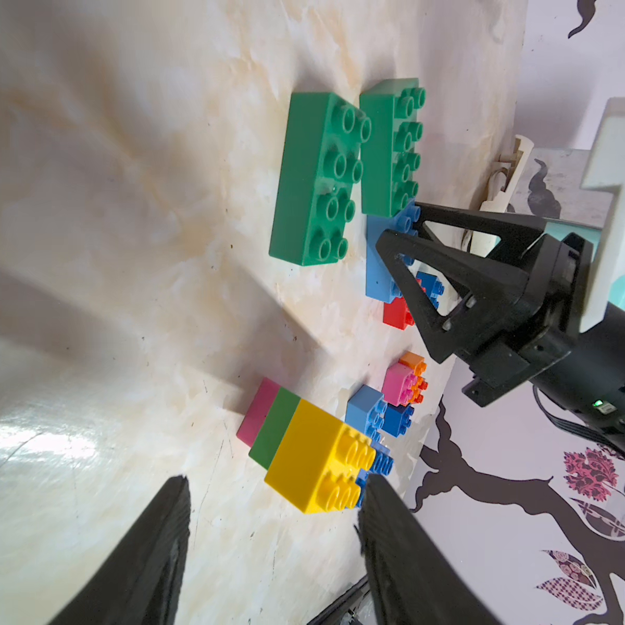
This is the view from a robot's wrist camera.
Question: Keeping the yellow brick @ (x=325, y=450) still, would the gripper need to go left to be in line with it?
Answer: Nope

Question: What should the robot do to move the yellow brick @ (x=325, y=450) to where the square green brick @ (x=284, y=407) is? Give the distances along the camera's left/right, up/down and forward/back. Answer in inches. Positive means right and down and forward.
Answer: [-0.6, -0.4, 0.6]

